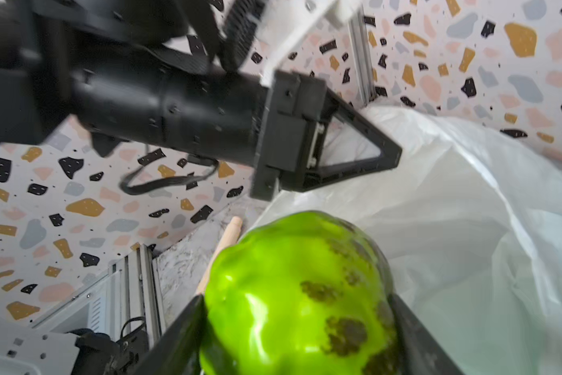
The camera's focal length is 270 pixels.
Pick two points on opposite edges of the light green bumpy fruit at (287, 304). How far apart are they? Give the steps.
Actual size ≈ 5.4 cm
Edges: (205, 304), (388, 304)
Size in the image = 388 - 205 = 183 px
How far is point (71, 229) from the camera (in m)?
0.567
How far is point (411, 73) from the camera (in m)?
0.659
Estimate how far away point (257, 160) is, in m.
0.141
